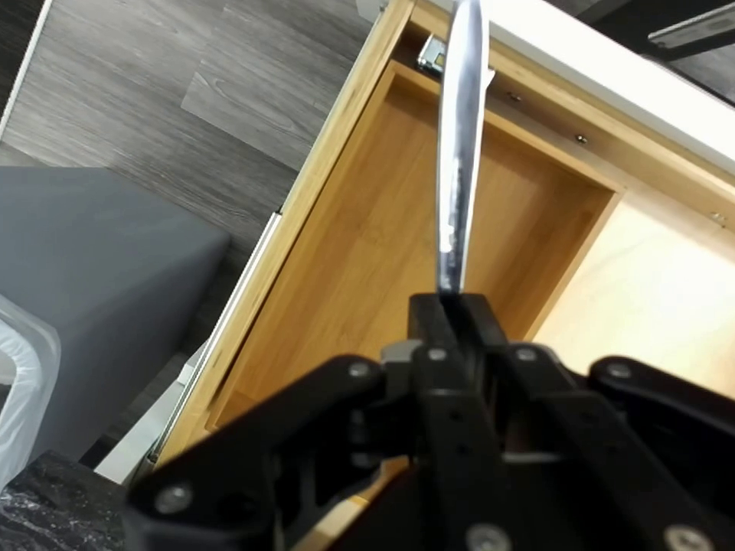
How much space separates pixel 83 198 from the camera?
0.86 meters

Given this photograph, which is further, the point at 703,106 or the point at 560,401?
the point at 703,106

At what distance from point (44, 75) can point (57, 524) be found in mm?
1069

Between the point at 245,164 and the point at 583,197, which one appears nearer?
the point at 583,197

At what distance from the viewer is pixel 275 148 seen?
110.5 cm

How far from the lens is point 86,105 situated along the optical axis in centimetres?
109.3

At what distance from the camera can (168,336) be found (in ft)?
3.21

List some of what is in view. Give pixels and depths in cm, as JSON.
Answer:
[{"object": "box", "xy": [347, 276], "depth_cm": 39.4}, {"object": "lined bin", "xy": [17, 343], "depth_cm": 42.6}]

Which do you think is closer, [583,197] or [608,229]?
[583,197]

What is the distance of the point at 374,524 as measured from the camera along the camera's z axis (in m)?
0.08

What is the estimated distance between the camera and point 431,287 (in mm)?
395

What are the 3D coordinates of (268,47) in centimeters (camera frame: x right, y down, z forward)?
(-18.8, -43.4, 106.2)

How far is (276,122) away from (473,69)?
3.271ft

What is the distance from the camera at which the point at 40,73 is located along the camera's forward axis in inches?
42.55

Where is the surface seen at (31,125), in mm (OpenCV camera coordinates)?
(-672, -301, 1104)

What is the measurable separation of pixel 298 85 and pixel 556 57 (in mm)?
874

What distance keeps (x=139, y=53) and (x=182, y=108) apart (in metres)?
0.13

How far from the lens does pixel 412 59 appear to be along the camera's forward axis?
12.40 inches
